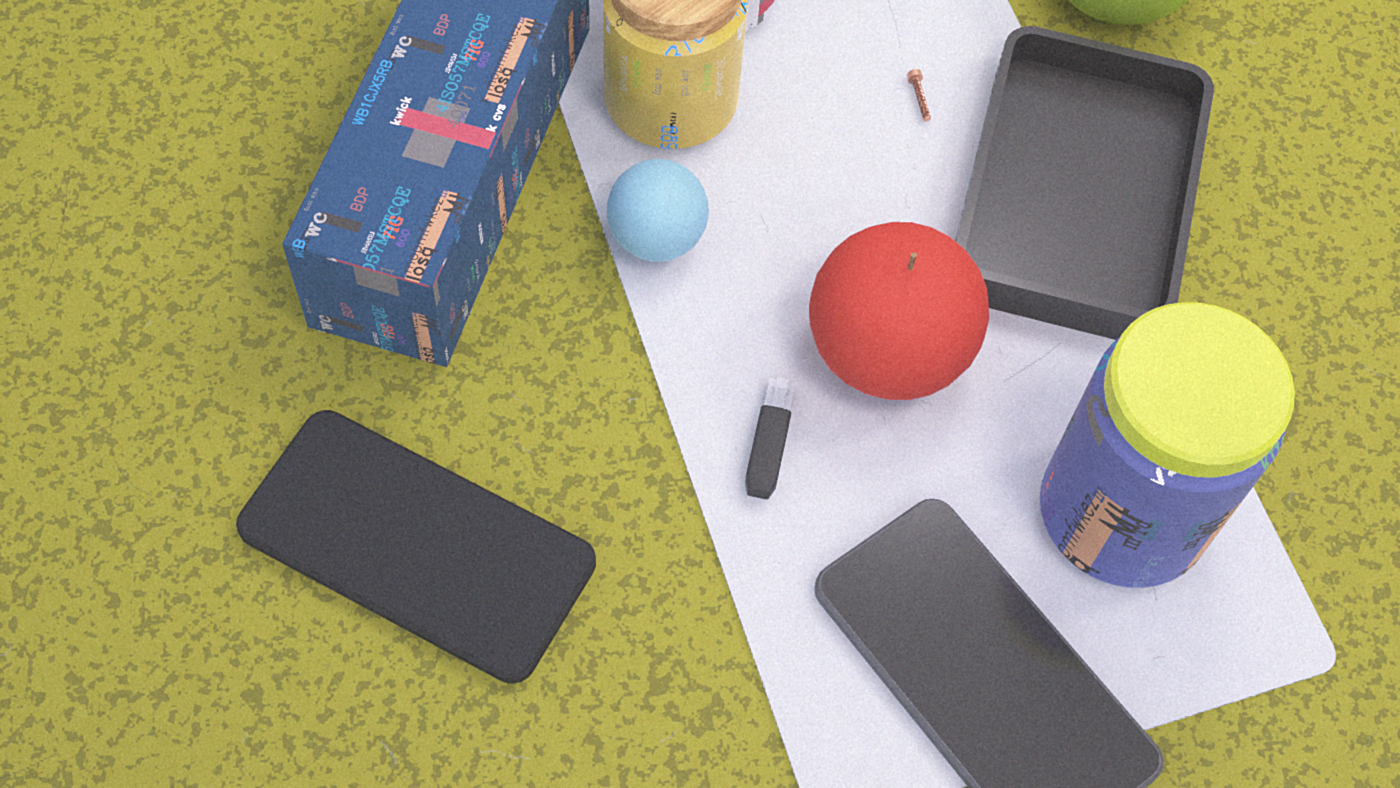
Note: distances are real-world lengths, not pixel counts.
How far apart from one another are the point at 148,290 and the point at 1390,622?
0.562 meters

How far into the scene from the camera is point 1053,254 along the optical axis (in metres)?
0.836

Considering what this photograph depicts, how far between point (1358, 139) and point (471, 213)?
437 millimetres

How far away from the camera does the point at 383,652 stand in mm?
739

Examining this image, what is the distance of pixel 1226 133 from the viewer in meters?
0.879

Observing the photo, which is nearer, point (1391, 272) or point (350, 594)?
point (350, 594)

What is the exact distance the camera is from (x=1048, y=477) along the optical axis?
76.0cm

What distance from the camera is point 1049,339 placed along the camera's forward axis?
0.818m

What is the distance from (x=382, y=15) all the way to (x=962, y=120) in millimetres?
290

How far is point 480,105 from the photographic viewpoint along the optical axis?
2.556ft

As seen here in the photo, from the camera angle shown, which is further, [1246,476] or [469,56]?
[469,56]

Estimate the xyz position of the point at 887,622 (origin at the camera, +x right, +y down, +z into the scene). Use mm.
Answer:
(77, 94, 743)

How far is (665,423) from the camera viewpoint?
793mm

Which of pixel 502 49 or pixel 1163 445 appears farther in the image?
pixel 502 49

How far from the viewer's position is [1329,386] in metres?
0.815

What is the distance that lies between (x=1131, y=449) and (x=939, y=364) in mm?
105

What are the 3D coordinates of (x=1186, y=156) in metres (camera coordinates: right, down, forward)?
(0.232, -0.113, 0.861)
